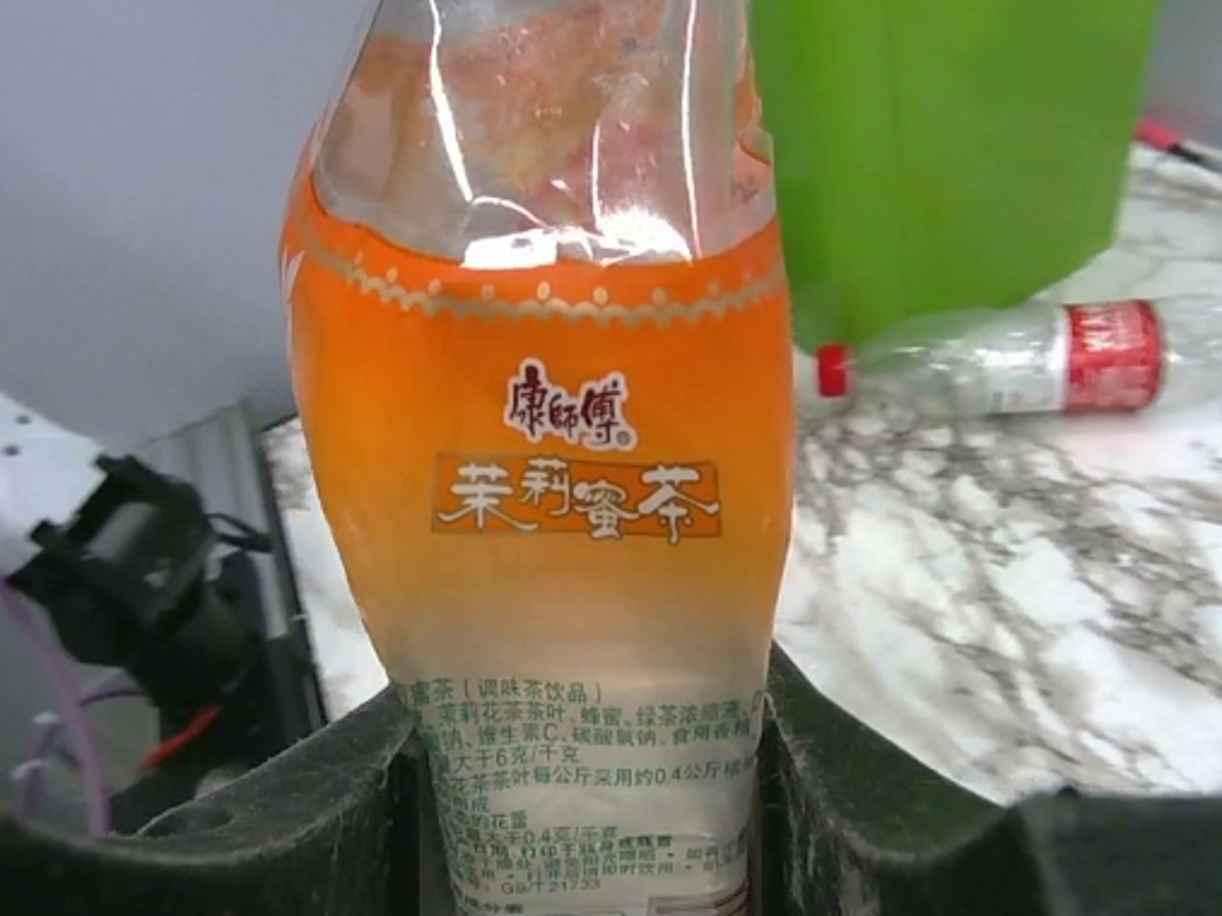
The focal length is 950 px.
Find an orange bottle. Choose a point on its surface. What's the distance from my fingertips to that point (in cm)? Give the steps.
Where the fingertips would meet: at (618, 639), depth ≈ 14.9 cm
Orange bottle: at (533, 266), depth ≈ 9.6 cm
Ahead = object depth - fingertip depth = 9.6 - 14.9 = -5.3 cm
Right of the fingertips ≈ -0.7 cm
Down from the fingertips ≈ -4.5 cm
Straight-line distance = √(ahead² + right² + down²) = √((-5.3)² + (-0.7)² + (-4.5)²) = 7.0 cm
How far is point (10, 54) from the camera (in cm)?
57.8
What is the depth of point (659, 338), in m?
0.098
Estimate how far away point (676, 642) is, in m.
0.104
